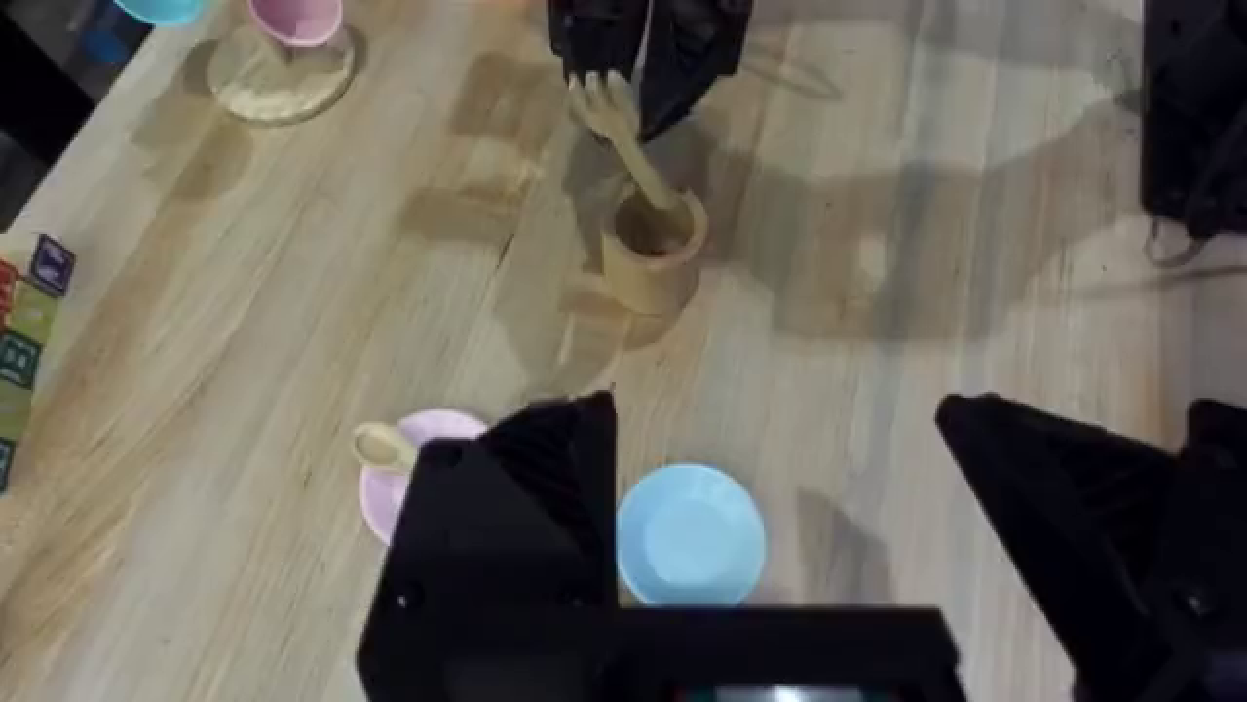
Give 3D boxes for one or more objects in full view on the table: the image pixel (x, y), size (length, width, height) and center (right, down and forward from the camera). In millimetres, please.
wooden cup: [649, 256]; [57, 56, 58]; [17, -52, 407] mm

